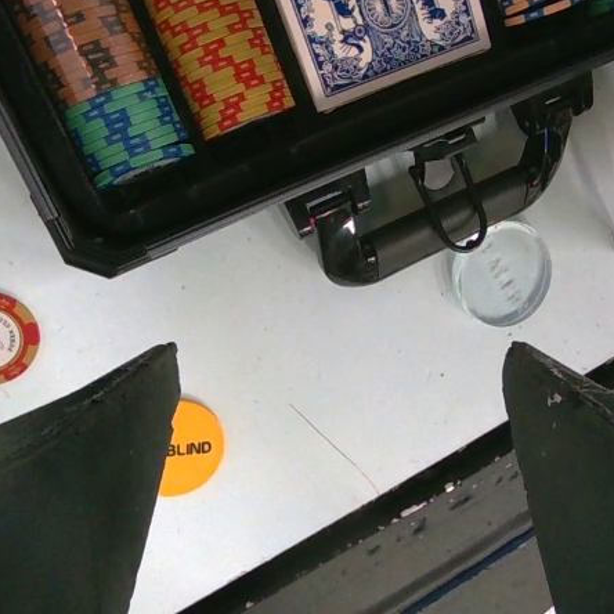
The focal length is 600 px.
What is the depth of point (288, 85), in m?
0.247
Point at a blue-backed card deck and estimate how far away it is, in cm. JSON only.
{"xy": [378, 6], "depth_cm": 25.2}
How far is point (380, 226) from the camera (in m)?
0.293
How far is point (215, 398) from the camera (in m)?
0.284
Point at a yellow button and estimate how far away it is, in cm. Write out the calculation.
Pixel: (199, 440)
Opposite edges: (187, 493), (203, 407)
Span in the image = √((203 − 187)² + (493 − 407)²) = 87 px
Real span ≈ 4.3 cm
Depth = focal length × real span / span in the image = 600 × 4.3 / 87 = 29.7 cm
